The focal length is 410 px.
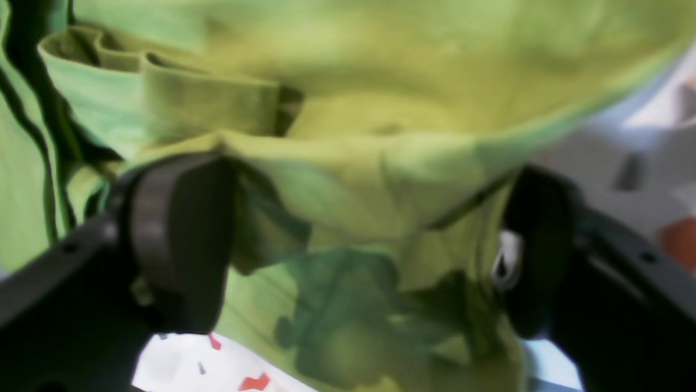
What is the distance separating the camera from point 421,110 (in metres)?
0.093

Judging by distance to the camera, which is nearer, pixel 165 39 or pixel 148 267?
pixel 148 267

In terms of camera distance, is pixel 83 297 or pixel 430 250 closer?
pixel 83 297

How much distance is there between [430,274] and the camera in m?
0.095

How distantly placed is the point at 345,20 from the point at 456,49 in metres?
0.025

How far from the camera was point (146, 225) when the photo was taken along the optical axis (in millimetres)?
71

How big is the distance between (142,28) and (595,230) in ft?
0.405

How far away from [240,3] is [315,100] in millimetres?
29

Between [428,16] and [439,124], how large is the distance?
0.022m

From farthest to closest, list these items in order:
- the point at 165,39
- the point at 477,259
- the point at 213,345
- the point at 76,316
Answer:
1. the point at 213,345
2. the point at 165,39
3. the point at 477,259
4. the point at 76,316

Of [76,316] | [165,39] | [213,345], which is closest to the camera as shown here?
[76,316]

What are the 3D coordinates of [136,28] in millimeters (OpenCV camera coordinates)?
(-59, -47, 120)

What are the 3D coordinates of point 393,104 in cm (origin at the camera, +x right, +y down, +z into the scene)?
(1.1, -2.1, 9.5)

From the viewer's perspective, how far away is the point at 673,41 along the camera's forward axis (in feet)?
0.243

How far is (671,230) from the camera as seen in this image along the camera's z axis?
0.300ft

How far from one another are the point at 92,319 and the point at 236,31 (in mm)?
75

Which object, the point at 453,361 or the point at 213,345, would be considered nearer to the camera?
the point at 453,361

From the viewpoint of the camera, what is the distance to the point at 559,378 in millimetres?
100

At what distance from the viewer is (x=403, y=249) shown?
0.314 ft

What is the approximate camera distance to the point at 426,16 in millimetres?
87

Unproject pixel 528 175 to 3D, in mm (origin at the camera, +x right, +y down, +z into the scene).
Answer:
(36, -4, 81)

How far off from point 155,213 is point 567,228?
0.072 m

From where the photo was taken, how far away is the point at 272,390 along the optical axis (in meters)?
0.186
